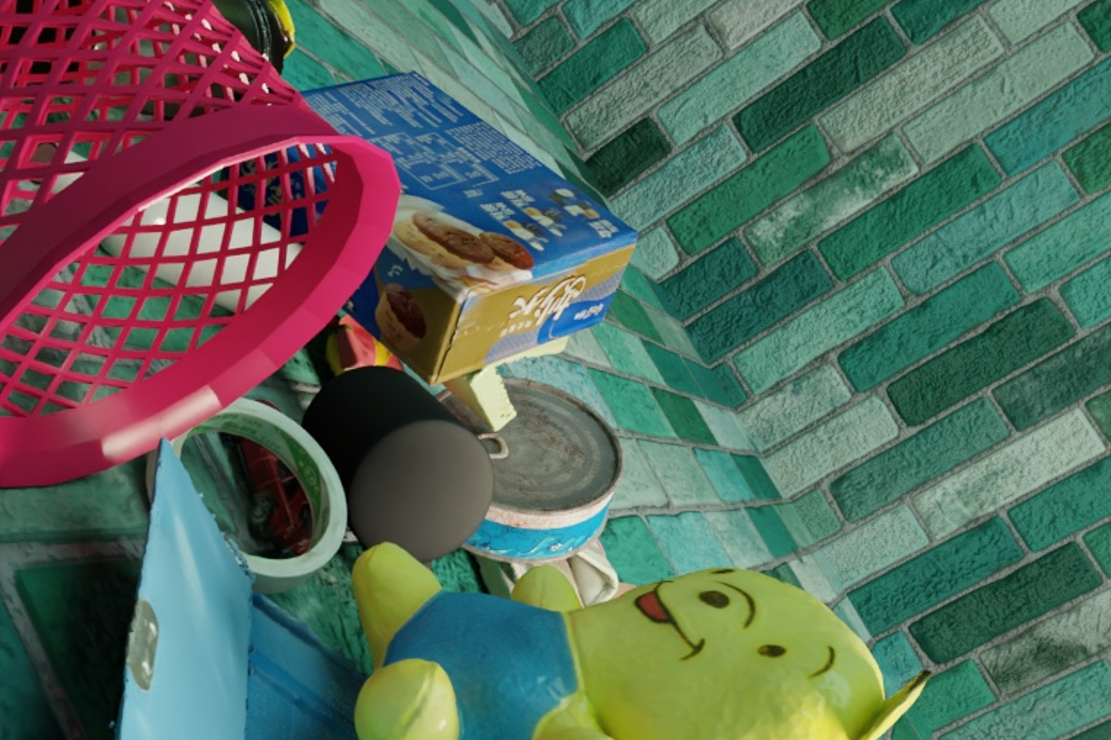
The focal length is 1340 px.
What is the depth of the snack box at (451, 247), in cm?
80.0
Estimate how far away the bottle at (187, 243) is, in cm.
68.4
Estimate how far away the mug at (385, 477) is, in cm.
70.0
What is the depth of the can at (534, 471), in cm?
84.6
